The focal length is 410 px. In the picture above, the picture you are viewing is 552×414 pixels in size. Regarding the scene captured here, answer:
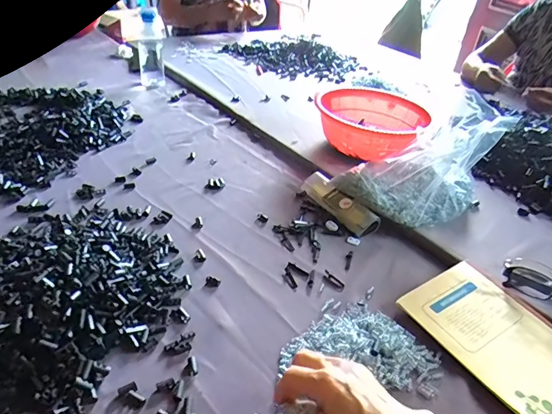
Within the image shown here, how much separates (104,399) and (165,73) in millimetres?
975

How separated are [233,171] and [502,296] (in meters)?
0.49

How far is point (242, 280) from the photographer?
539mm

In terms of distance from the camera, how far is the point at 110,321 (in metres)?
0.44

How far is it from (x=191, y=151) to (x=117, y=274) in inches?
15.93

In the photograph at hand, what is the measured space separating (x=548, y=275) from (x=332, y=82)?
88.4cm

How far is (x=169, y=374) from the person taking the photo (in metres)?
0.42

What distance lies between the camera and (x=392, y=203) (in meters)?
0.66

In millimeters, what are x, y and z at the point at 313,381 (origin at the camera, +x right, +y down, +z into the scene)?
(31, 148, 343)

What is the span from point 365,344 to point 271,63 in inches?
42.41

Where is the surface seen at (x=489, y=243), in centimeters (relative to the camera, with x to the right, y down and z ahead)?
(34.2, 5.8, 65.0)

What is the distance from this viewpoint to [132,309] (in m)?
0.47

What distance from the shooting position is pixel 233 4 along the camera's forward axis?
155.9cm

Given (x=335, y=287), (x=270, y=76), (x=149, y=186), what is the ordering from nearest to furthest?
(x=335, y=287) → (x=149, y=186) → (x=270, y=76)

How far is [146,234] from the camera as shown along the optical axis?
596 mm

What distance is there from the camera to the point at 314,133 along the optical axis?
88.8 cm

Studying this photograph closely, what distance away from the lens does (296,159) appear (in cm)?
82.4

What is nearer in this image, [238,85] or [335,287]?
[335,287]

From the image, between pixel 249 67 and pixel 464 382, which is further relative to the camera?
pixel 249 67

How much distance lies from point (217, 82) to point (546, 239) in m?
0.88

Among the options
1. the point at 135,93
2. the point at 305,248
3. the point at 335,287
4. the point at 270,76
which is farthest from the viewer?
the point at 270,76

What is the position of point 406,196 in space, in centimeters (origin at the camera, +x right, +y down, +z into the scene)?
(21.4, -1.8, 66.8)

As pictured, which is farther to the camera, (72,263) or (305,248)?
(305,248)
